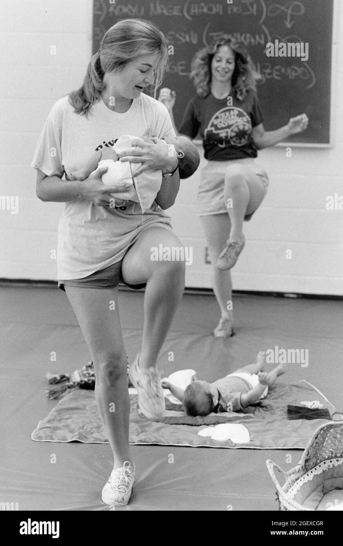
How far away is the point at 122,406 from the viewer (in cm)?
189

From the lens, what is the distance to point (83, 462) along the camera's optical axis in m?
2.20

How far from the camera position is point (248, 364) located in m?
3.19

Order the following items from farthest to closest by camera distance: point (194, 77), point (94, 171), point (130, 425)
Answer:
point (194, 77) > point (130, 425) > point (94, 171)

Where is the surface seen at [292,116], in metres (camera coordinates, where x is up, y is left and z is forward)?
(1.03, -0.79, 4.38)

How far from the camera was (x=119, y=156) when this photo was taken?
1.69 metres

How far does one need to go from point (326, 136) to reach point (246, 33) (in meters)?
0.85

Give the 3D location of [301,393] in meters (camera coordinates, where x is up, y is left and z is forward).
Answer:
(-0.51, -0.55, 2.82)

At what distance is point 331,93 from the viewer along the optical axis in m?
4.36

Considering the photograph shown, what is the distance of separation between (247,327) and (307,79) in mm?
1699

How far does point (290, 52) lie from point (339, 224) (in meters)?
1.17

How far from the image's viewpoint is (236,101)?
3.79 meters

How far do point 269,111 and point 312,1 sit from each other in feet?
2.41

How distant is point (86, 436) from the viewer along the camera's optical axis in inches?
93.4

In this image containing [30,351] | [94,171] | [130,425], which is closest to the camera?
[94,171]

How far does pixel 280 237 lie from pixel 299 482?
2.87 meters

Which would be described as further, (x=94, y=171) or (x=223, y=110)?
(x=223, y=110)

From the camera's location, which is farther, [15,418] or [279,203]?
[279,203]

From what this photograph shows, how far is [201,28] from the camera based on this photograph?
436cm

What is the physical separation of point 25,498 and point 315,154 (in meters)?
3.19

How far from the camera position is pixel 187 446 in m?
2.32

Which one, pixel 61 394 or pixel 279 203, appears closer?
pixel 61 394

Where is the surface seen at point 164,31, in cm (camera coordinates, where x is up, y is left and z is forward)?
(159, 5, 439)
